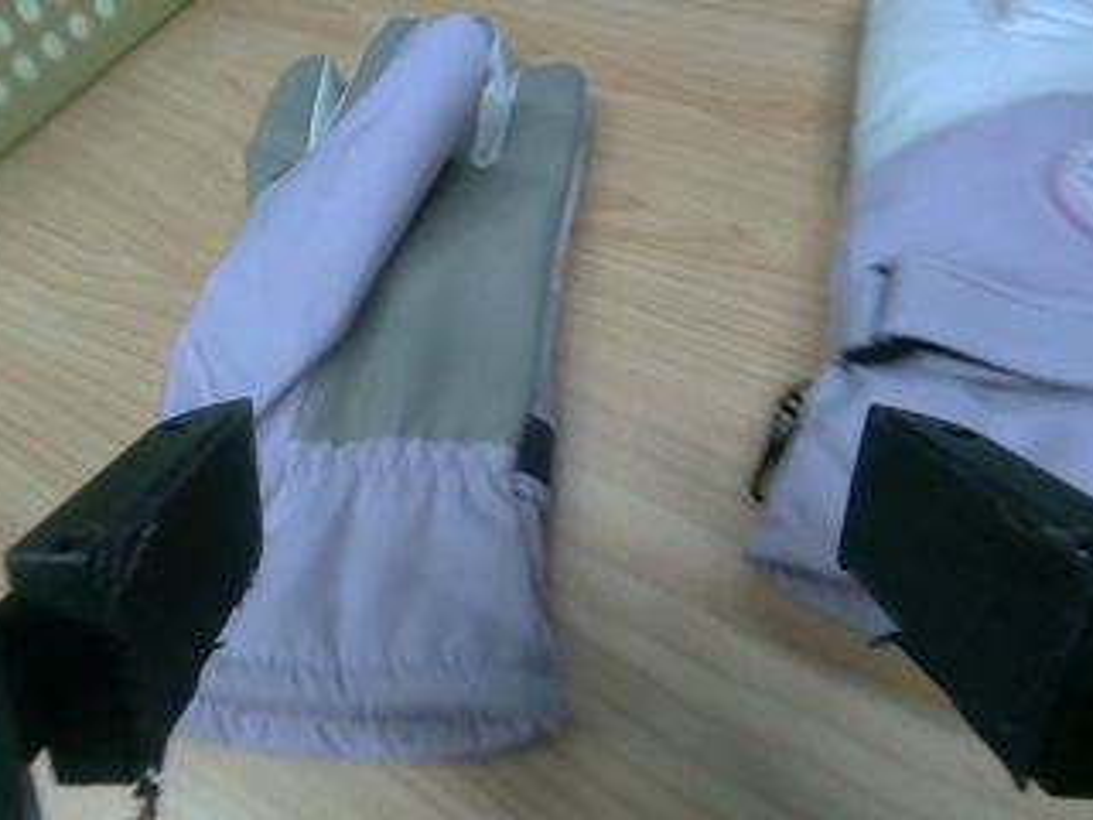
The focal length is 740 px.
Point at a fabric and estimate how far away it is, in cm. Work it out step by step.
Pixel: (370, 319)
Edge pixels: (170, 374), (549, 392)
Size in pixels = sqrt((549 - 170)^2 + (392 - 374)^2) = 379 px
Actual size ≈ 9.5 cm
Depth = focal length * actual size / size in pixels = 740 * 9.5 / 379 = 18.5 cm
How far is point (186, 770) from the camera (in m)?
0.169
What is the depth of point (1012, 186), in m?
0.174
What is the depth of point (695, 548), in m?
0.179
